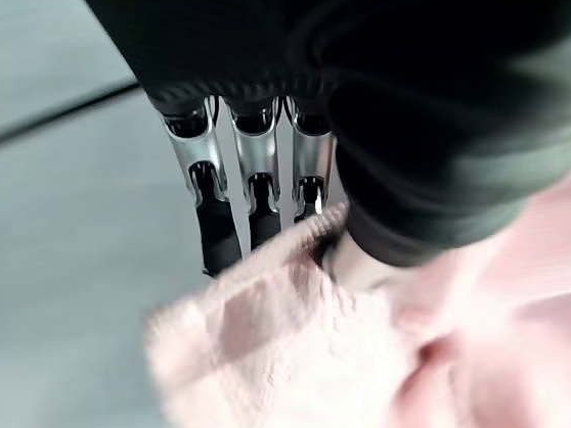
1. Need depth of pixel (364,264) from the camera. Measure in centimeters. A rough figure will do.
It's roughly 10 centimeters from the lens.
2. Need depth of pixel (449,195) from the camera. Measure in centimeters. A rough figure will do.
It's roughly 6 centimeters from the lens.
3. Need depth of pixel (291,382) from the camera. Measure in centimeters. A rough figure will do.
It's roughly 15 centimeters from the lens.
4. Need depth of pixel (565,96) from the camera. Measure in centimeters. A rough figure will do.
It's roughly 5 centimeters from the lens.
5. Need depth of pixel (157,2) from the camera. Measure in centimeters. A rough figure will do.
It's roughly 6 centimeters from the lens.
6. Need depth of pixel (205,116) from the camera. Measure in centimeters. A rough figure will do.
It's roughly 13 centimeters from the lens.
